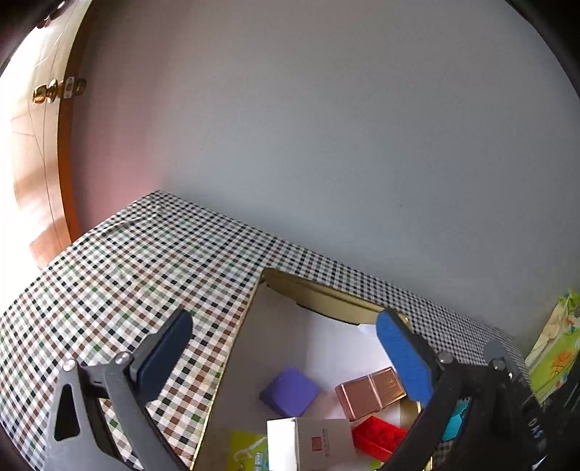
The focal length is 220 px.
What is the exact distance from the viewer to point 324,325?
0.831 feet

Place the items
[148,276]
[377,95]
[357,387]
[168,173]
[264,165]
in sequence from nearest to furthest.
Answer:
1. [357,387]
2. [148,276]
3. [377,95]
4. [264,165]
5. [168,173]

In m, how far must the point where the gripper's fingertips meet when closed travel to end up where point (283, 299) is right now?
0.13

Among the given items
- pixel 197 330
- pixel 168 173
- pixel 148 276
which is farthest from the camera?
pixel 168 173

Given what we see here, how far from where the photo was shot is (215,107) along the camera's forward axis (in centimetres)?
32.1

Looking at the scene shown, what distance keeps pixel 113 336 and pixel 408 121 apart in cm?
47.0

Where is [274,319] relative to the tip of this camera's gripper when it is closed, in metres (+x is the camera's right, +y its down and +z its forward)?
(-0.011, 0.045, 0.099)

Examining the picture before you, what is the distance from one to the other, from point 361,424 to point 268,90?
45.1 centimetres

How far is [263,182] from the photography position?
37.3cm

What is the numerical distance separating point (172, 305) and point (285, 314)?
0.417 feet

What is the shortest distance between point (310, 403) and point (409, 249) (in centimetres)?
32.7

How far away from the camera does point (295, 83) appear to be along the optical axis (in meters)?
0.28

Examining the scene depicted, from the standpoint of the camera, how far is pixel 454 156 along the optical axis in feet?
0.88

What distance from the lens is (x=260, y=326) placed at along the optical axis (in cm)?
21.5

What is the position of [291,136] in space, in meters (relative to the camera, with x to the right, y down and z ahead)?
(0.011, -0.175, 0.325)

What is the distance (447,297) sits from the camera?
39.3cm

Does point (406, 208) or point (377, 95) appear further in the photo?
point (406, 208)

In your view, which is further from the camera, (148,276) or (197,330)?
(148,276)

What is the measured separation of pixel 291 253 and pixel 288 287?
4.99 inches

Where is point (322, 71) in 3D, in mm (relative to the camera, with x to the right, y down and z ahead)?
(58, -268, 259)

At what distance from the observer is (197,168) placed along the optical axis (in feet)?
1.26

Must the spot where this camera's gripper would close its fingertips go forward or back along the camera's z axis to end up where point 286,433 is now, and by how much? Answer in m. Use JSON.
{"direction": "back", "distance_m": 0.032}

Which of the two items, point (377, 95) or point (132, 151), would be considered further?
point (132, 151)

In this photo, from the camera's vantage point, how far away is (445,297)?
39.4 cm

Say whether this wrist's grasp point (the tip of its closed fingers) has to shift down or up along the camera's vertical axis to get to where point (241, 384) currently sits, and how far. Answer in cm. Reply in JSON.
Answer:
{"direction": "down", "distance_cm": 8.6}

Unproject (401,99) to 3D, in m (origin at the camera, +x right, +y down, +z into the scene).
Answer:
(0.179, -0.226, 0.251)

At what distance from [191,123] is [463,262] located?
1.977 feet
